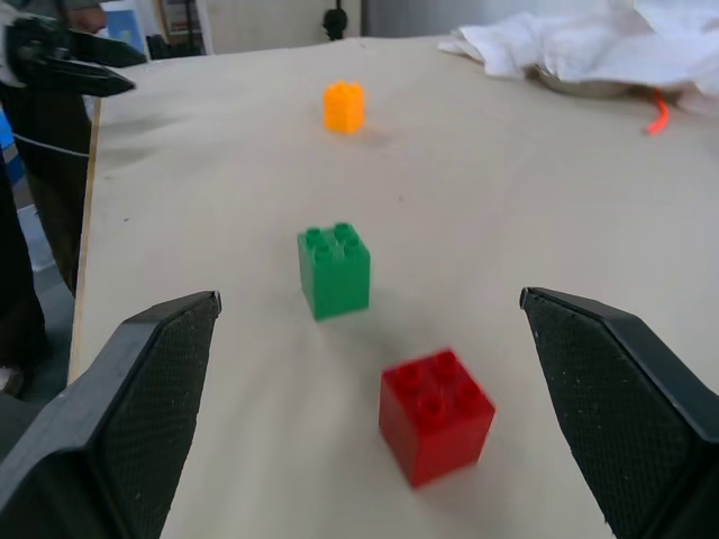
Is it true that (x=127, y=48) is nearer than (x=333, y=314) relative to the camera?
No

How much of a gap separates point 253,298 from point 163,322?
0.17 metres

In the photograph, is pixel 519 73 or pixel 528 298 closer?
pixel 528 298

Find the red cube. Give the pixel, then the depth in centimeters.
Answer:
(437, 414), 14.3 centimeters

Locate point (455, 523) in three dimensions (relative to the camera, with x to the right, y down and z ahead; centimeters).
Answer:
(3.5, 8.9, 15.0)

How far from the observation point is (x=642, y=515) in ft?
0.21

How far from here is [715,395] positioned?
0.06 m

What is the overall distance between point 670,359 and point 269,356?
17.1 cm

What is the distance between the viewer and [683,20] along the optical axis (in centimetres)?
52.1

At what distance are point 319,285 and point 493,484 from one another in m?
0.11

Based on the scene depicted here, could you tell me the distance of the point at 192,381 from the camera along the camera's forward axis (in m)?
0.08

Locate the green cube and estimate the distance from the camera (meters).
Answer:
[334, 271], 0.216 meters

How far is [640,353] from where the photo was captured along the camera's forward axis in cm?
6.8

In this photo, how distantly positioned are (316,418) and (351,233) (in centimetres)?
9.4

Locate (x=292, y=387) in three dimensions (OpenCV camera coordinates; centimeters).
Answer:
(-2.7, 5.4, 19.6)

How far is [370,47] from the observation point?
0.76 metres

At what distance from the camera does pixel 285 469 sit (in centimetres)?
16.5

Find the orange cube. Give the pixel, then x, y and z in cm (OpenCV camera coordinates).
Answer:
(345, 107), at (-0.8, -15.1, 42.3)

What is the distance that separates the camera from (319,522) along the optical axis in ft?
0.49

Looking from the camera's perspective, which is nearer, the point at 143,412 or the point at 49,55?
the point at 143,412
